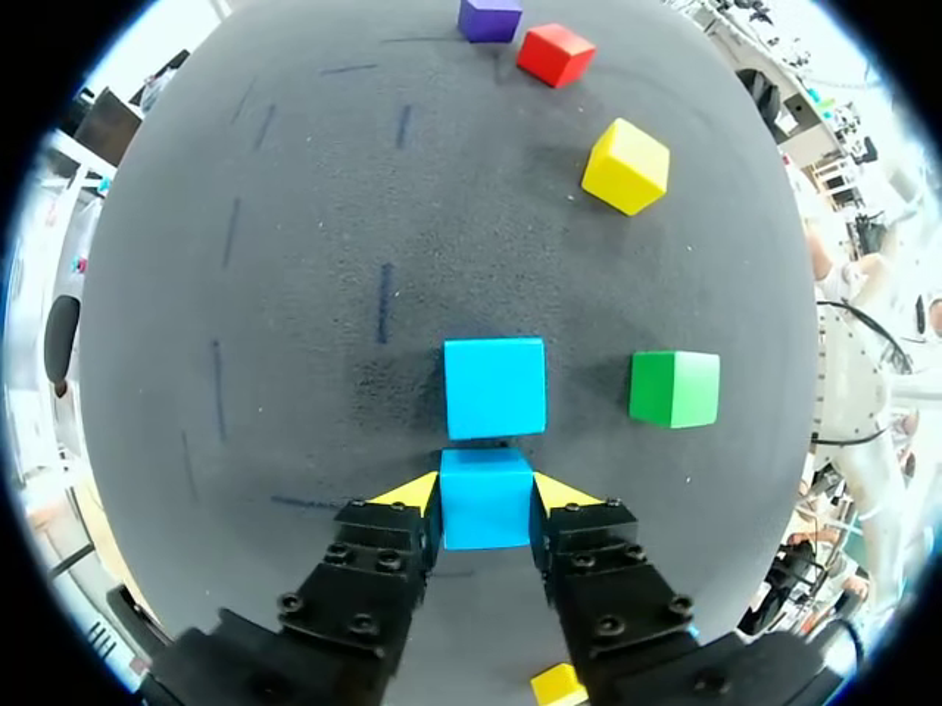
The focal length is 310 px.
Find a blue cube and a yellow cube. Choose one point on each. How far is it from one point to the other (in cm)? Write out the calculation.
Blue cube: at (495, 375), depth ≈ 9.2 cm
Yellow cube: at (626, 169), depth ≈ 10.1 cm
Offset in the image plane ≈ 10.0 cm
Depth offset = 10.1 − 9.2 = 0.9 cm
Distance = √(offset in the image plane² + depth offset²) = √(10.0² + 0.9²) = 10.0 cm
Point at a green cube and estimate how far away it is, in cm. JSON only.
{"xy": [674, 383], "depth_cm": 10.1}
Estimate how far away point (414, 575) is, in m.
0.061
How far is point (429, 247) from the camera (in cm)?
11.7
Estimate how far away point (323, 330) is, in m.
0.111
